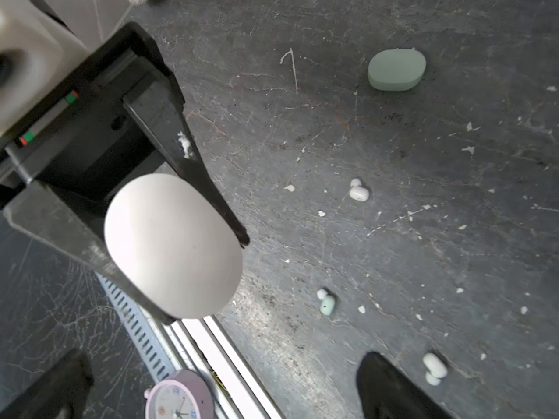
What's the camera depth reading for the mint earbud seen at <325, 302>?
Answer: 36.3 centimeters.
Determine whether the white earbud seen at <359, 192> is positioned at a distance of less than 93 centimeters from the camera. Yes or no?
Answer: Yes
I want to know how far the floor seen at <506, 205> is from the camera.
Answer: The floor seen at <506, 205> sits about 35.2 centimeters away.
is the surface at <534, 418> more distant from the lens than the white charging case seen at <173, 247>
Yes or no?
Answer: Yes
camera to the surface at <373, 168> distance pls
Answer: About 38.5 centimeters from the camera.
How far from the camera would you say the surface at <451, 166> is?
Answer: It's 36.7 centimeters away.
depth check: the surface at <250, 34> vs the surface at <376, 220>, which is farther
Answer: It's the surface at <250, 34>.
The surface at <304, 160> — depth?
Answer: Looks like 40.6 centimeters.
